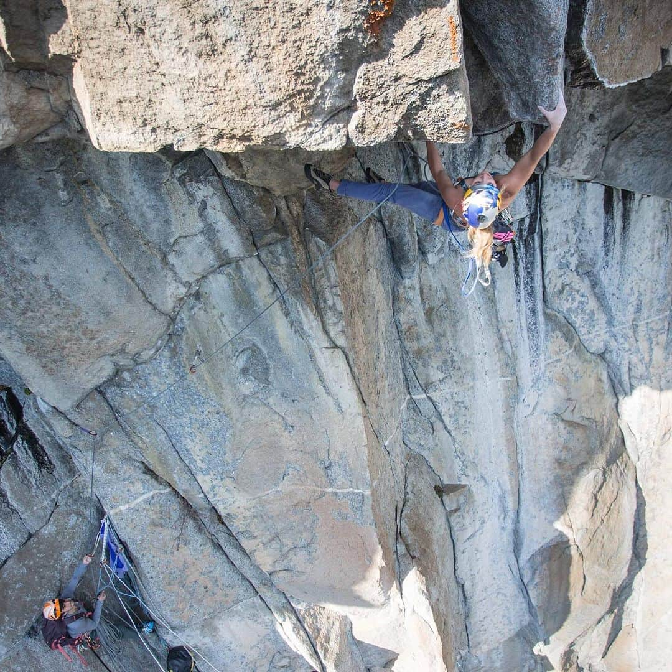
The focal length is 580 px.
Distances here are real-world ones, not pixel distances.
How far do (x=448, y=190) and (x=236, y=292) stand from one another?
130 centimetres

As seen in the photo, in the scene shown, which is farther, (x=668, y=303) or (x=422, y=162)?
(x=668, y=303)

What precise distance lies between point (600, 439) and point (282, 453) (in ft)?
10.6

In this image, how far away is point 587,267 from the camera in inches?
189

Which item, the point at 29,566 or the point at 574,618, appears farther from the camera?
the point at 574,618

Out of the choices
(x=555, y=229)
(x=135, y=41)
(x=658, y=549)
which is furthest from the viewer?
(x=658, y=549)

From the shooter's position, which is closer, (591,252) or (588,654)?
(591,252)

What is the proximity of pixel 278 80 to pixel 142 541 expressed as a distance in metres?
3.24

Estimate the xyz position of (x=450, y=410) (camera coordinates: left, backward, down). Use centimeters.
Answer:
(-97, -486, 63)

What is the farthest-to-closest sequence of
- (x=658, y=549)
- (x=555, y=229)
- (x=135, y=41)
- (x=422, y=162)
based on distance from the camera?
1. (x=658, y=549)
2. (x=555, y=229)
3. (x=422, y=162)
4. (x=135, y=41)

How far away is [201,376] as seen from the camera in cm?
346

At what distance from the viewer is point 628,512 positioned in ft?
18.4

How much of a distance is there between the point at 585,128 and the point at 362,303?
2.04m

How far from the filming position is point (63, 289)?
9.72 ft

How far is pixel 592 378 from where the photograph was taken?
5.20 m

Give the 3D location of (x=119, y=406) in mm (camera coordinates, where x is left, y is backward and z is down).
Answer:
(1326, -3529, 433)

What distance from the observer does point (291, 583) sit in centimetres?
439

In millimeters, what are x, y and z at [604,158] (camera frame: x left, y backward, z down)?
(-1941, -4160, -1284)

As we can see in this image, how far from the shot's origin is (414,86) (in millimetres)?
2150

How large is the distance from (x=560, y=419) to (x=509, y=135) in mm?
2676

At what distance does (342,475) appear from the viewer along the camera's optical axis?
12.7 ft

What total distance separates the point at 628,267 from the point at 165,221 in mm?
3846

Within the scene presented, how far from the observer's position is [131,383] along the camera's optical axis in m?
3.46
